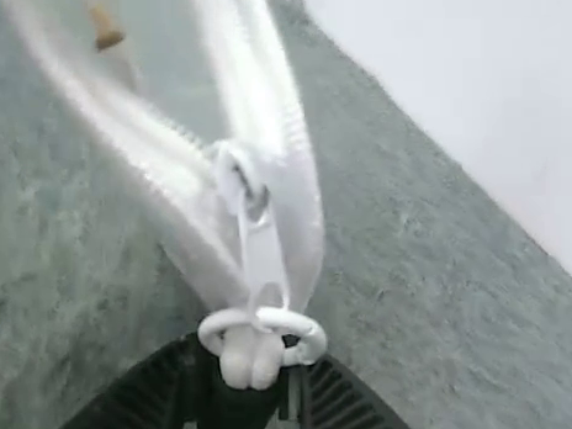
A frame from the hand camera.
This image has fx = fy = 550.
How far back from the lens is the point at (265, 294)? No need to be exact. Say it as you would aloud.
Twelve centimetres.
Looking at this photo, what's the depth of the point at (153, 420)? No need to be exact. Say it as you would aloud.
Ten centimetres.
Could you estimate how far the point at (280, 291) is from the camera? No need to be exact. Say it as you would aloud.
Twelve centimetres.
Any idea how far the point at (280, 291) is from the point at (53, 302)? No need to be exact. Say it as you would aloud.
Fifteen centimetres.
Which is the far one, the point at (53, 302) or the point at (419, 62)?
The point at (419, 62).
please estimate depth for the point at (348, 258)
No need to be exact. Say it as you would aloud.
Thirty-one centimetres.
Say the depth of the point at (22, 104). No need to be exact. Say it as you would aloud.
Twenty-nine centimetres.
